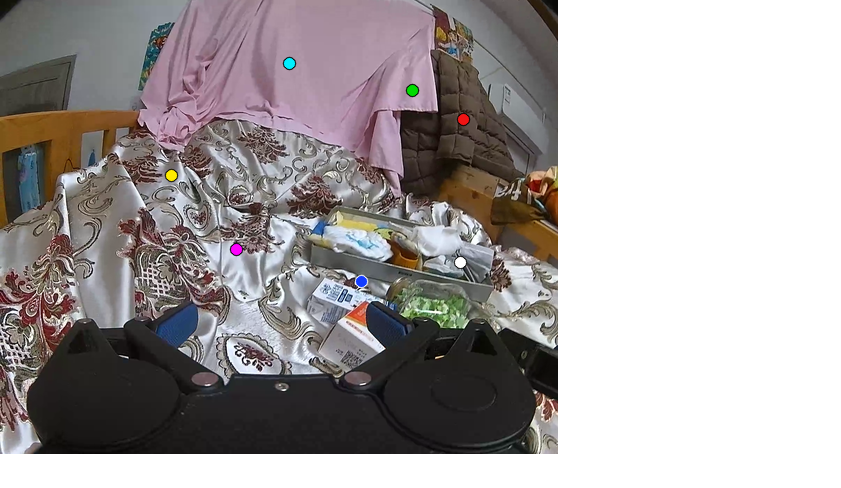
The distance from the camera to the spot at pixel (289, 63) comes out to thirty-eight inches.
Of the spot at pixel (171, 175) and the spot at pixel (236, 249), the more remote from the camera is the spot at pixel (171, 175).
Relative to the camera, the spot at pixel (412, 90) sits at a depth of thirty-two inches.
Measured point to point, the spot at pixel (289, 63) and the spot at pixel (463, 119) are thirty inches apart.
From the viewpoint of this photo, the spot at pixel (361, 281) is sixteen inches away.
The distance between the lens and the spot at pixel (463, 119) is twenty-seven inches.
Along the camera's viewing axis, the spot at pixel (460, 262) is sixteen inches out.
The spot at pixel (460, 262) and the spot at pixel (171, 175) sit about twenty-three inches from each other.
